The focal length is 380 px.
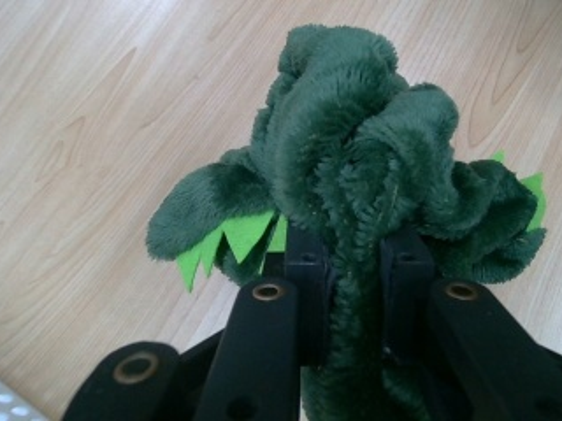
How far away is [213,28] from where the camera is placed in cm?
31.6

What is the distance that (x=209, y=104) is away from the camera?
11.75 inches

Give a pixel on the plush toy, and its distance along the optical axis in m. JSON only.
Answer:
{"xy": [353, 185], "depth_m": 0.090}

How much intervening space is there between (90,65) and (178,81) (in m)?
0.079

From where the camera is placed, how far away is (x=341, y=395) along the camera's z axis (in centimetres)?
8.9

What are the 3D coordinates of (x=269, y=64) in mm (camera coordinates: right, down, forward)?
(-9, -115, 301)

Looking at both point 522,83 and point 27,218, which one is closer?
point 522,83

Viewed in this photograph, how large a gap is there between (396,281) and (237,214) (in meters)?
0.058

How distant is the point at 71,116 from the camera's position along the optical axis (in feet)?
1.025

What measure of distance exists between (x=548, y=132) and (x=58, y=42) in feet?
1.294

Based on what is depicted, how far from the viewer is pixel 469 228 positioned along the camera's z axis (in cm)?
9.9

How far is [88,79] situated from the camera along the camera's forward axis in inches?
12.56

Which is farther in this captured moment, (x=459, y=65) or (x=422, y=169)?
(x=459, y=65)

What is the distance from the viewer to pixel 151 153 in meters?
0.294

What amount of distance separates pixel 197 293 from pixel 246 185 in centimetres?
16.0

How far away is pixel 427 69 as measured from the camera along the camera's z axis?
0.925ft

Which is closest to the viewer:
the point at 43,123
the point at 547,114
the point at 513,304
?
the point at 513,304

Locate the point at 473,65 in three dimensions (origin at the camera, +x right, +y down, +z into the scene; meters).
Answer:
(0.145, -0.109, 0.278)
